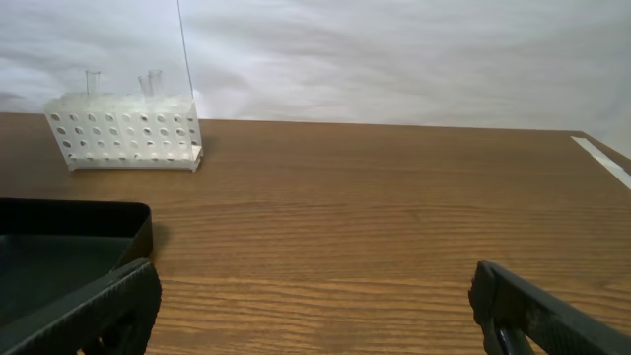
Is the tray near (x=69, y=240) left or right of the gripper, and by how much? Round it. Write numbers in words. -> Left: twenty-six centimetres.
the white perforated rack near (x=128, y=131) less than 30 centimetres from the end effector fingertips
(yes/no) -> No.
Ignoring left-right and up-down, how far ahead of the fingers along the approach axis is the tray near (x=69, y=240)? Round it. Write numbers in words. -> Nineteen centimetres.
